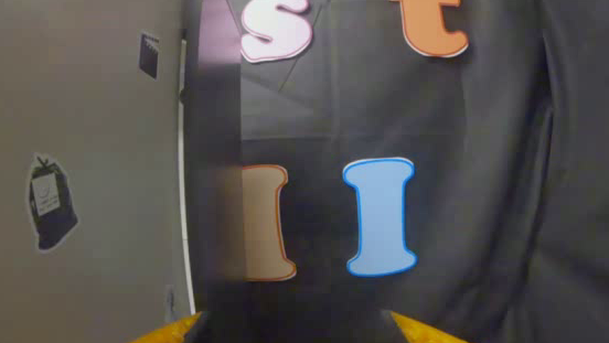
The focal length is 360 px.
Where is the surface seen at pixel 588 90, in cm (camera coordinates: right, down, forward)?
(68.5, -22.6, 65.3)

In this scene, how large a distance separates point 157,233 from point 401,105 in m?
0.707

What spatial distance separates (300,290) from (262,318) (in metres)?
0.145

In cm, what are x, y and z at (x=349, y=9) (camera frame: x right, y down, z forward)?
(11.8, -49.6, 86.9)

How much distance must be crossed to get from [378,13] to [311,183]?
0.545 m

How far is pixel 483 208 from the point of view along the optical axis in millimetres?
832

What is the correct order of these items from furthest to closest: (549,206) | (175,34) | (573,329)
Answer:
(549,206) → (573,329) → (175,34)

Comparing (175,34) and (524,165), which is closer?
(175,34)

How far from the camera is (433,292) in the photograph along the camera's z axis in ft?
2.816

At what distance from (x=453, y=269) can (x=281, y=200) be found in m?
0.491

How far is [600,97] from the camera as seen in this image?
615mm

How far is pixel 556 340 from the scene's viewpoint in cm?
66.9

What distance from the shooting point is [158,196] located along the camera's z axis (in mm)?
341

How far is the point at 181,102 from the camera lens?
399 millimetres

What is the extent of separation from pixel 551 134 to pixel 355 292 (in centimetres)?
71.4

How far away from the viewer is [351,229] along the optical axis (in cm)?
88.1

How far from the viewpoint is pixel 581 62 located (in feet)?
2.173

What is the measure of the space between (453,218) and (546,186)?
28.5cm

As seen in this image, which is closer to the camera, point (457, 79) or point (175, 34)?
point (175, 34)

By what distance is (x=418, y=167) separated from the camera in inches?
34.04

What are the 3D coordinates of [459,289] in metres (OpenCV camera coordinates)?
(0.412, 0.359, 0.852)

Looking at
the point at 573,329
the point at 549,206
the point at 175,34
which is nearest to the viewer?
the point at 175,34
